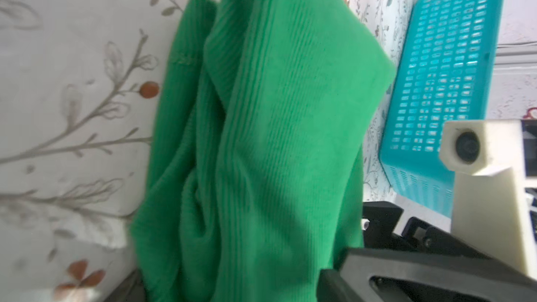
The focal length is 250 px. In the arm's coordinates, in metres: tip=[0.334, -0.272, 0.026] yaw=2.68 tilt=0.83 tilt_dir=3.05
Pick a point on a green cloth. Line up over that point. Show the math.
Green cloth: pixel (280, 72)
Going straight down, the gripper lands at: (191, 254)
Gap right in the picture ≈ 0.008 m
Gap up in the picture ≈ 0.073 m
Picture right, in the arm's axes = (cos(yaw), sin(yaw)) = (cos(2.68), sin(2.68)) = (-0.895, 0.445)
Picture up, in the arm's axes = (-sin(yaw), cos(yaw)) = (-0.445, -0.895)
Move = gap right × picture right + gap up × picture up = 0.008 × (-0.895, 0.445) + 0.073 × (-0.445, -0.895) = (-0.040, -0.062) m
Target = tip + move = (0.334, -0.272) + (-0.040, -0.062) = (0.294, -0.334) m
Distance to move = √((-0.040)² + (-0.062)²) = 0.074 m
Lined up to begin with (within 0.02 m)? 0.074 ≥ 0.02, so no
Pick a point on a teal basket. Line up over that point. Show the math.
Teal basket: pixel (442, 84)
Going straight down, the gripper lands at: (191, 254)
Gap right in the picture ≈ 0.379 m
Gap up in the picture ≈ 0.076 m
Picture right, in the arm's axes = (cos(yaw), sin(yaw)) = (cos(2.68), sin(2.68)) = (-0.895, 0.445)
Picture up, in the arm's axes = (-sin(yaw), cos(yaw)) = (-0.445, -0.895)
Move = gap right × picture right + gap up × picture up = 0.379 × (-0.895, 0.445) + 0.076 × (-0.445, -0.895) = (-0.373, 0.101) m
Target = tip + move = (0.334, -0.272) + (-0.373, 0.101) = (-0.039, -0.171) m
Distance to move = √((-0.373)² + 0.101²) = 0.386 m
Lined up to begin with (within 0.02 m)? 0.386 ≥ 0.02, so no
